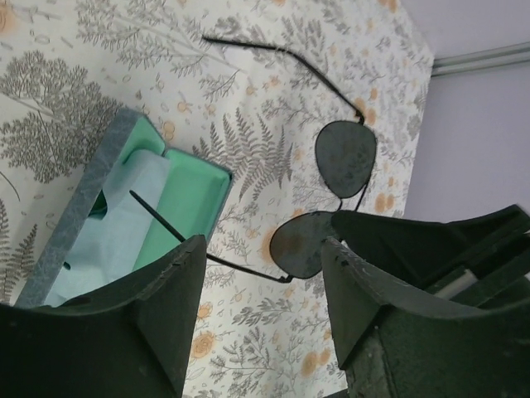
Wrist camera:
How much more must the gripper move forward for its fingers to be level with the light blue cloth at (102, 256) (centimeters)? 4.6 centimeters ahead.
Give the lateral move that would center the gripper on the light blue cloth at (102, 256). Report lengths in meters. Around 0.125 meters to the left.
